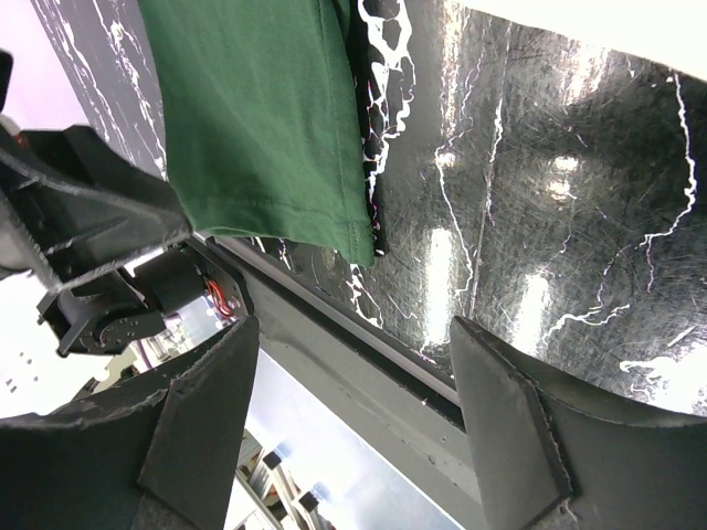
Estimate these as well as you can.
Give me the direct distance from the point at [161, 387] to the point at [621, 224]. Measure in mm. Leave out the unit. 135
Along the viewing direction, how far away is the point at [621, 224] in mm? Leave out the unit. 133
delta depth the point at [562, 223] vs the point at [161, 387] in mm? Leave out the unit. 61
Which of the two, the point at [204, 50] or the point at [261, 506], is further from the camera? point at [261, 506]
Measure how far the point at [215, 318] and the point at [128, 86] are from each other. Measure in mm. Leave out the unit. 289
